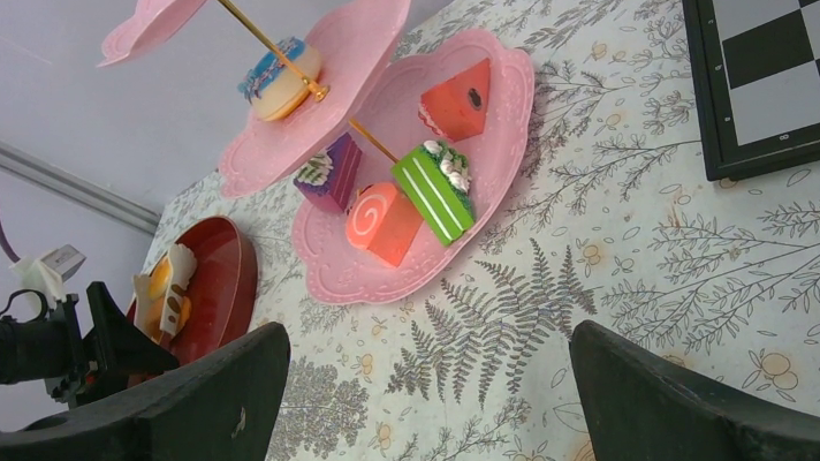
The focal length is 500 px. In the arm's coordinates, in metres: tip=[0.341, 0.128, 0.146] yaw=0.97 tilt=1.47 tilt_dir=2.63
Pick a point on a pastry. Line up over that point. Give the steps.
Pastry: at (327, 174)
Where the gripper would land: (614, 429)
Offset right in the image ≈ -0.201 m
Offset up in the image ≈ 0.253 m
Image right, in the arm's axes = (cos(yaw), sin(yaw)) = (cos(0.97), sin(0.97)) = (0.565, 0.825)
Image up, in the arm's axes = (-sin(yaw), cos(yaw)) = (-0.825, 0.565)
Move = offset right × image right + offset up × image up = -0.201 × (0.565, 0.825) + 0.253 × (-0.825, 0.565) = (-0.322, -0.023) m
Target = tip + move = (0.341, 0.128) + (-0.322, -0.023) = (0.019, 0.105) m
Distance to move = √((-0.322)² + (-0.023)²) = 0.323 m
Lined up already (within 0.02 m)? 0.323 ≥ 0.02, so no
